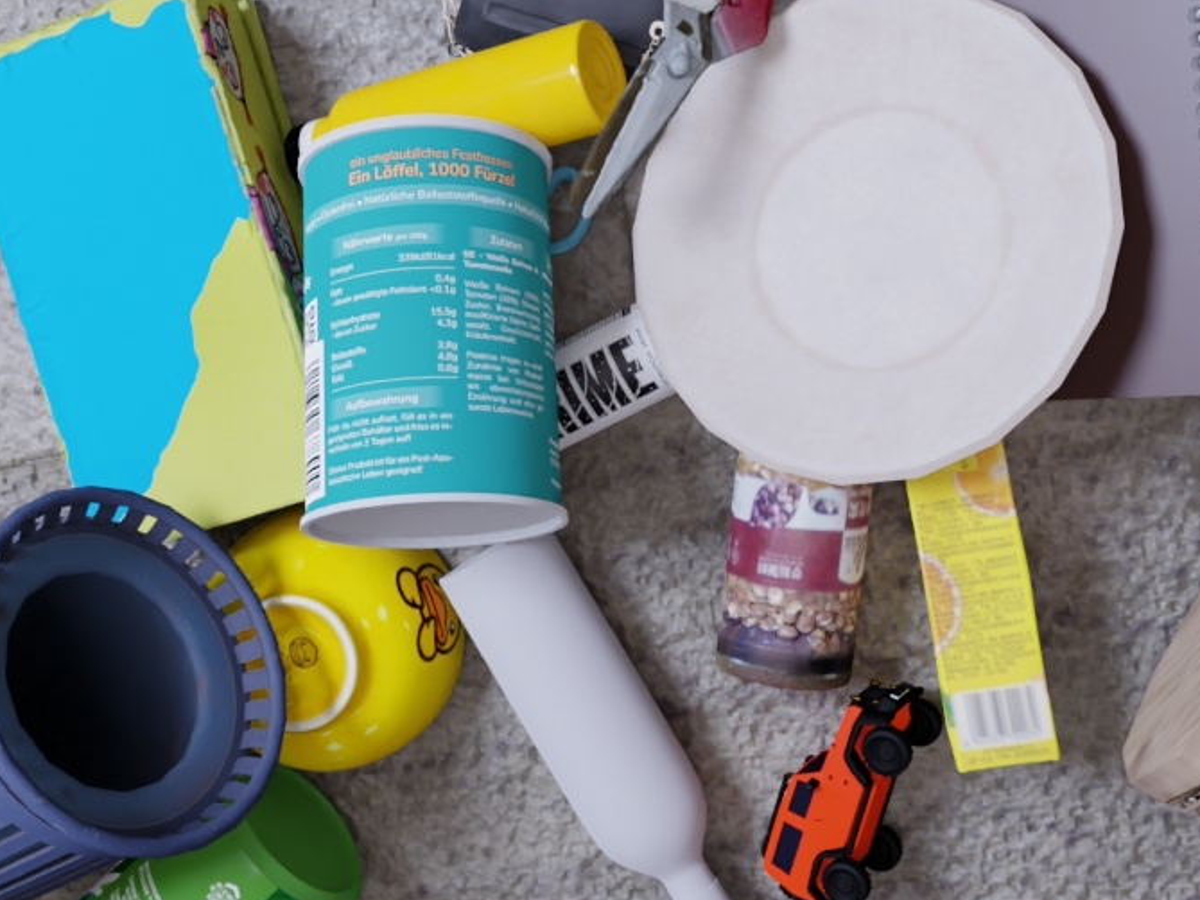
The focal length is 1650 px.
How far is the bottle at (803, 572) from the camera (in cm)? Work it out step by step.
Edge pixels: (805, 479), (780, 688)
Actual span: about 8.5 cm
Apparent span = sqrt((805 - 780)^2 + (688 - 479)^2) = 210 px
Depth = focal length * actual span / apparent span = 1650 * 8.5 / 210 = 66.8 cm
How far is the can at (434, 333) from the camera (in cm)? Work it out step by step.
Edge pixels: (434, 115), (434, 548)
Actual span: about 16.6 cm
Apparent span = 548 - 115 = 433 px
Depth = focal length * actual span / apparent span = 1650 * 16.6 / 433 = 63.3 cm
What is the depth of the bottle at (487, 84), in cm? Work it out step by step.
Edge pixels: (297, 155), (621, 58)
Actual span: about 13.6 cm
Apparent span = sqrt((621 - 297)^2 + (155 - 58)^2) = 338 px
Depth = focal length * actual span / apparent span = 1650 * 13.6 / 338 = 66.4 cm
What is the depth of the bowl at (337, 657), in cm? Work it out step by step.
Edge pixels: (293, 510), (356, 768)
Actual span: about 11.3 cm
Apparent span = sqrt((356 - 293)^2 + (768 - 510)^2) = 266 px
Depth = focal length * actual span / apparent span = 1650 * 11.3 / 266 = 70.1 cm
